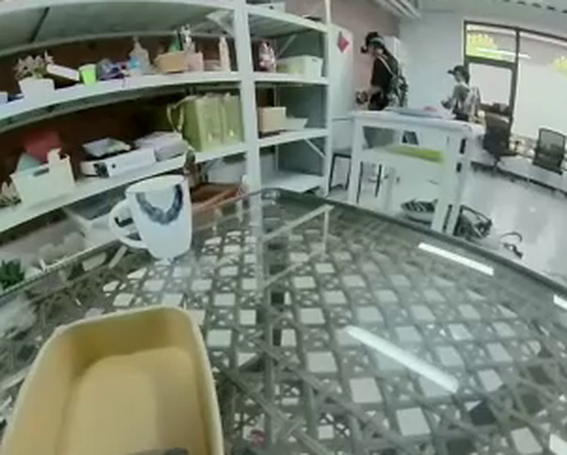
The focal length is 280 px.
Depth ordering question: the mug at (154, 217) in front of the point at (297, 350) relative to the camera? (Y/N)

N.

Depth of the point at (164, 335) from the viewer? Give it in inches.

6.2

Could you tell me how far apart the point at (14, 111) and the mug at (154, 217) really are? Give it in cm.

108.8

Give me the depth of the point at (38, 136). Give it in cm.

104.4

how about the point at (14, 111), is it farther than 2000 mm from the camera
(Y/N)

N.

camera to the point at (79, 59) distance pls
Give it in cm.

142.0

